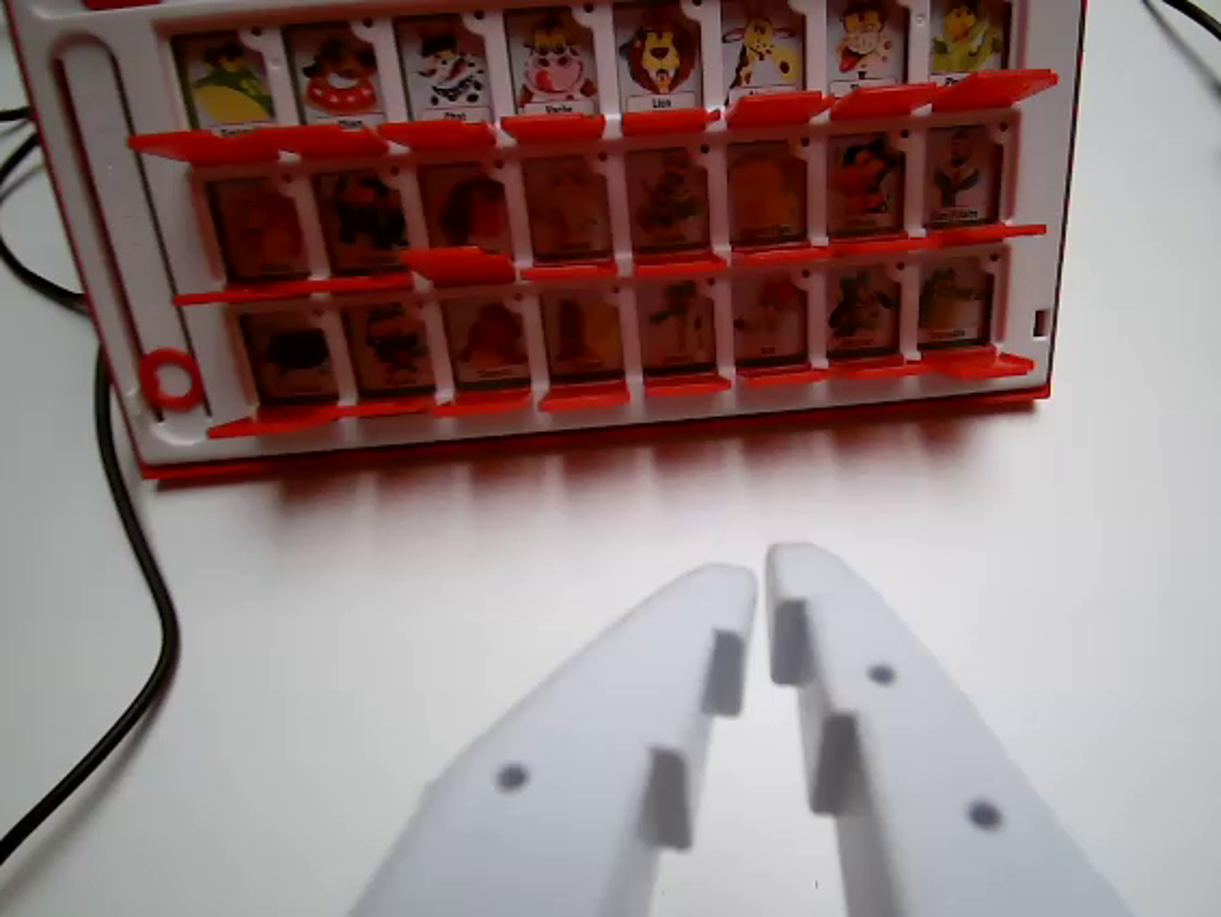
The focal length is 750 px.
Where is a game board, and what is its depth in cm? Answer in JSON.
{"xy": [85, 259], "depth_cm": 22.4}
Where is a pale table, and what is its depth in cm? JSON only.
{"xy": [1194, 562], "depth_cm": 24.2}
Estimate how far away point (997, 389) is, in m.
0.260
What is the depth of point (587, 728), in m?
0.070
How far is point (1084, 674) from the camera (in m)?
0.226
